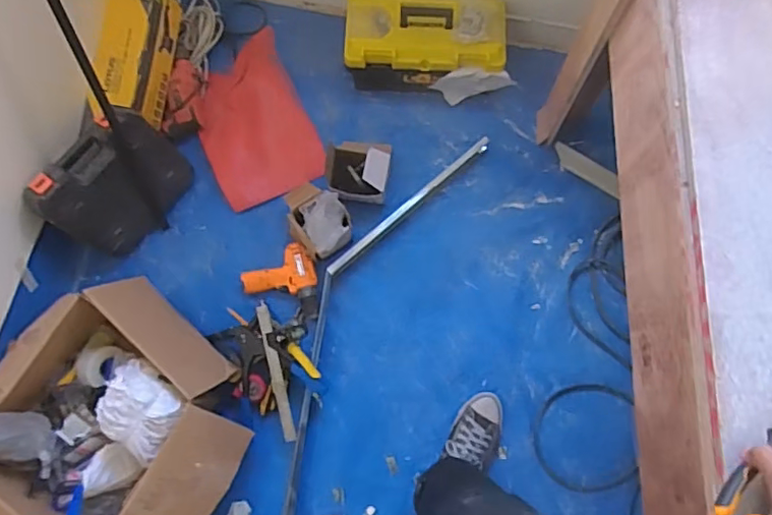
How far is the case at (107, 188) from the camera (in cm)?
132.9
